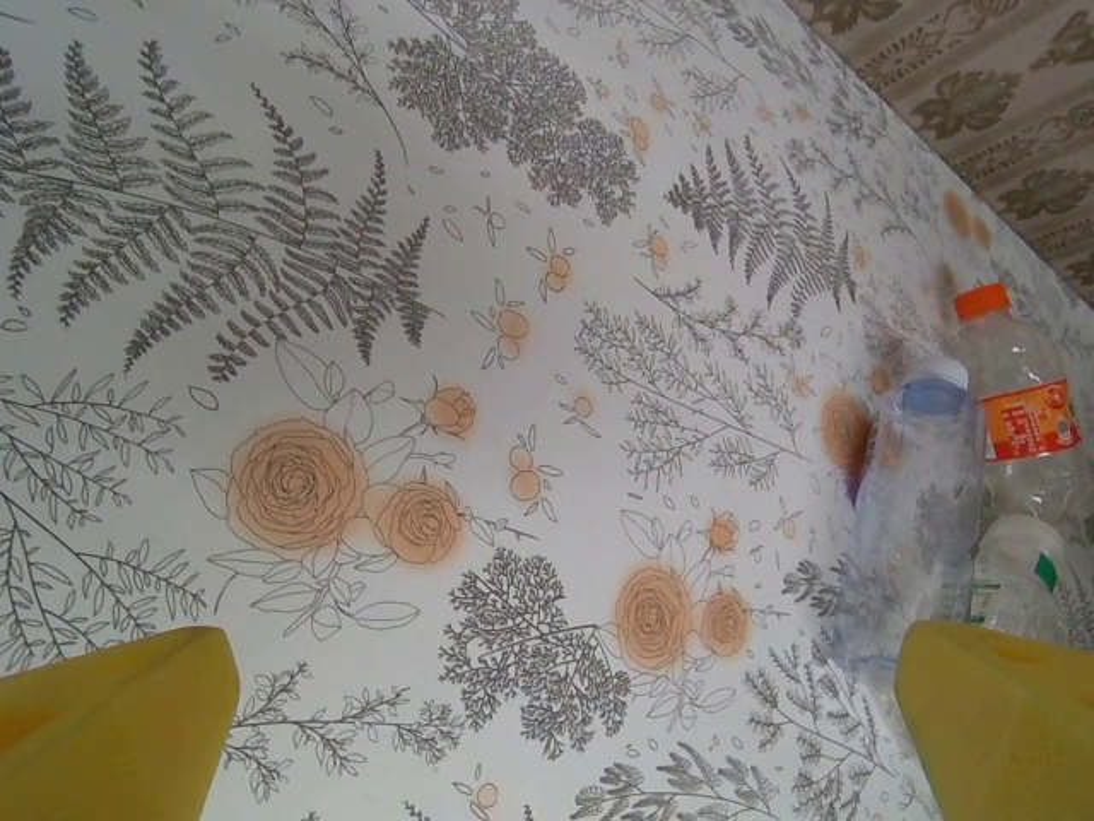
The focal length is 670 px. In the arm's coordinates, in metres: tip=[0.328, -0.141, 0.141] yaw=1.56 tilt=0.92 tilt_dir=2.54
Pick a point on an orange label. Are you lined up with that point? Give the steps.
Orange label: at (1031, 423)
Where the gripper would land, going straight down: (308, 627)
Error right in the picture ≈ 0.414 m
Error up in the picture ≈ 0.107 m
Picture right, in the arm's axes = (cos(yaw), sin(yaw)) = (cos(1.56), sin(1.56)) = (0.011, 1.000)
Picture up, in the arm's axes = (-sin(yaw), cos(yaw)) = (-1.000, 0.011)
Move = error right × picture right + error up × picture up = 0.414 × (0.011, 1.000) + 0.107 × (-1.000, 0.011) = (-0.102, 0.415) m
New position = tip + move = (0.328, -0.141) + (-0.102, 0.415) = (0.226, 0.274) m
Length of the move = √((-0.102)² + 0.415²) = 0.427 m
Lined up (within 0.02 m)? 0.427 ≥ 0.02, so no
